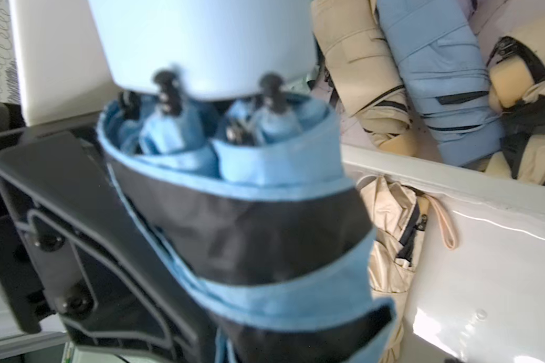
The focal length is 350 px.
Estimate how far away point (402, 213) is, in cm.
31.7
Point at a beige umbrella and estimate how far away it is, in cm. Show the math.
Position in the image: (362, 71)
Opposite edges: (334, 85), (393, 63)
Apparent size = sqrt((393 - 334)^2 + (85 - 63)^2) = 63 px
True size: about 5.5 cm
Depth = focal length * true size / apparent size = 350 * 5.5 / 63 = 30.6 cm
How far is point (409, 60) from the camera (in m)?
0.295
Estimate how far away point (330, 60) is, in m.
0.318
